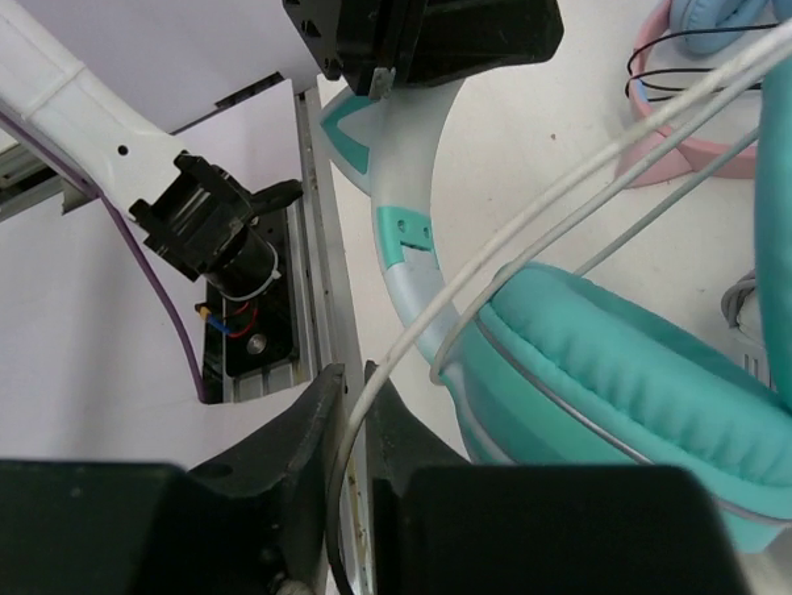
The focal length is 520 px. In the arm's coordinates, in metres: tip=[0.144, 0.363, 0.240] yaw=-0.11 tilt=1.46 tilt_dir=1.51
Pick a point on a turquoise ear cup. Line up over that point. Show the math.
Turquoise ear cup: pixel (626, 378)
Where the gripper would land: (494, 522)
Offset right in the image ≈ 0.069 m
Offset up in the image ≈ -0.016 m, ignoring height (the point only appears above the landing spot because of the viewpoint)
Image right, in the arm's axes = (cos(yaw), sin(yaw)) = (cos(-0.11), sin(-0.11)) = (0.994, -0.110)
Image up, in the arm's axes = (-sin(yaw), cos(yaw)) = (0.110, 0.994)
Move = offset right * image right + offset up * image up = 0.069 * (0.994, -0.110) + (-0.016) * (0.110, 0.994) = (0.067, -0.023) m
Goal = tip + move = (0.144, 0.363) + (0.067, -0.023) = (0.211, 0.340) m
Distance to move = sqrt(0.067^2 + (-0.023)^2) = 0.071 m
Already lined up (within 0.02 m)? 0.071 >= 0.02, so no
